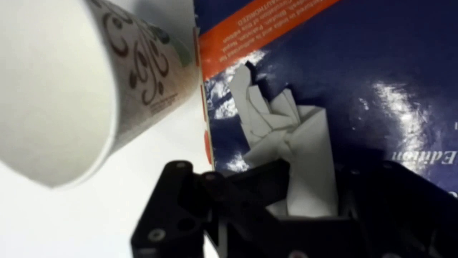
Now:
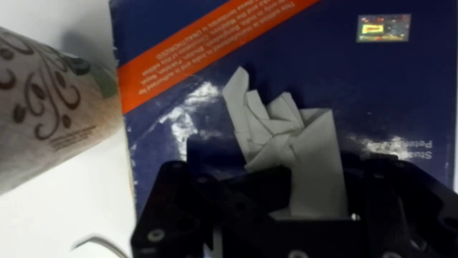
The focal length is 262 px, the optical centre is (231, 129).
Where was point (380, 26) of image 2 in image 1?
out of view
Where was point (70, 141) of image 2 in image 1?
[161, 107]
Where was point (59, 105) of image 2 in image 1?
[156, 72]
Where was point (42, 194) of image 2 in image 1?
[121, 158]
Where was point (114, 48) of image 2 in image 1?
[195, 16]
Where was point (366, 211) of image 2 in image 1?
on the gripper
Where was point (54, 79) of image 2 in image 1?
[150, 47]
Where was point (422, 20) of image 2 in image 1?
out of view
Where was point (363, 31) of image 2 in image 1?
out of view
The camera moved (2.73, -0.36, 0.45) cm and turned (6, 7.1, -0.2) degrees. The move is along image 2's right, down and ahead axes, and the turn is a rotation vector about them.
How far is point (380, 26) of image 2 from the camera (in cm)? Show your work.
Same point in image 1: out of view, so can't triangulate
Depth by eye ≈ 13.2 cm
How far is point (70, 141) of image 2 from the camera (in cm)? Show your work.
Same point in image 1: (161, 107)
Lens distortion: small
Corrected for the turn = (161, 107) rotated by (-6, -7.1, 0.2) degrees = (125, 134)
Shift in x = 125 - 70 = 55 px
Pixels from centre = 125 - 231 = -106 px
Depth = (focal length · move right - pixels from centre · move ahead) / shift = (262 · 2.73 - (-106) · 0.45) / 55 = (715.26 - (-47.7)) / 55 = 762.96 / 55 = 13.9 cm
